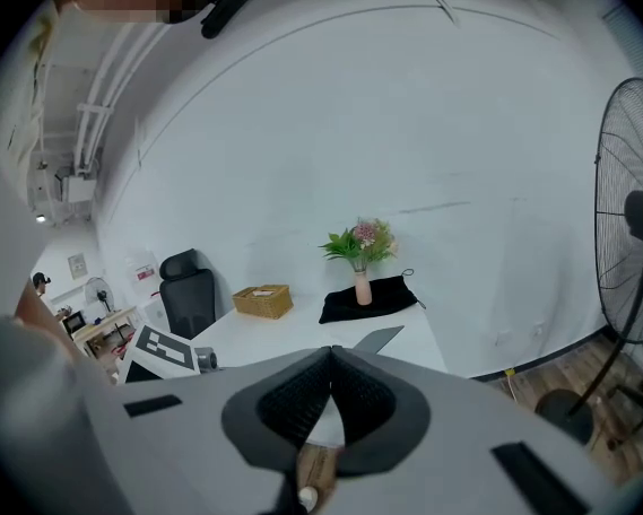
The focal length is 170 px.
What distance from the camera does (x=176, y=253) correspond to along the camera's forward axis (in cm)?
108.6

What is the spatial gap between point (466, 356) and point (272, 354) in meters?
0.957

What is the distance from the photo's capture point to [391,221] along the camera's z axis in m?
0.625

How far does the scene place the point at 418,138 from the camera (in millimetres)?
511

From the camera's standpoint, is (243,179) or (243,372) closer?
(243,372)

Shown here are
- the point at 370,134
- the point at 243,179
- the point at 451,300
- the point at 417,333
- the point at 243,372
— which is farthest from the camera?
the point at 243,179

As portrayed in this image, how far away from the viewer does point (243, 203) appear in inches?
31.36

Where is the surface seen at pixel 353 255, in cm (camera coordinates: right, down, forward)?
(11.1, -0.6, 59.3)

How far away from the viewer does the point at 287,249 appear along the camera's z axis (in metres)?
0.786

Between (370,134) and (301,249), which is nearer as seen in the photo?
(370,134)

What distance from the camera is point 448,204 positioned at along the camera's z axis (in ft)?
1.775

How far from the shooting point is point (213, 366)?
146mm

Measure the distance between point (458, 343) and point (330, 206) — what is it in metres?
0.909

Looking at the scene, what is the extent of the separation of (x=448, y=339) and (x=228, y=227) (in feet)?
4.144

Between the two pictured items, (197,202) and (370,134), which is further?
(197,202)

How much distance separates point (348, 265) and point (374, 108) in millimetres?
652

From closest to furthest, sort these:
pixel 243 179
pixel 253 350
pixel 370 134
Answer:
pixel 253 350 → pixel 370 134 → pixel 243 179

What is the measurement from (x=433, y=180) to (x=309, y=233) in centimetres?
54.4

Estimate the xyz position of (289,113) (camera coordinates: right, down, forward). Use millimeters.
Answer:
(-146, -627, 619)

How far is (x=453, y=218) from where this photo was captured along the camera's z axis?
0.546 metres

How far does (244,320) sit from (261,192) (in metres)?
0.587

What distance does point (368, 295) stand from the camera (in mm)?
611

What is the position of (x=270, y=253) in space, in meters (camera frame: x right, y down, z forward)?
(-0.248, -0.020, 0.820)
